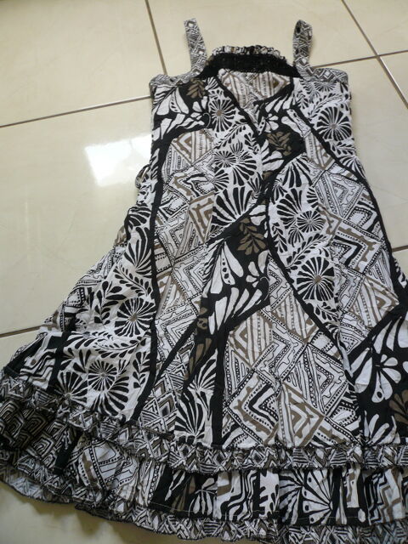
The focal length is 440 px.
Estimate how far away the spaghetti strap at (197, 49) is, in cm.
96.9
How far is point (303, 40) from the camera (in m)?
0.94
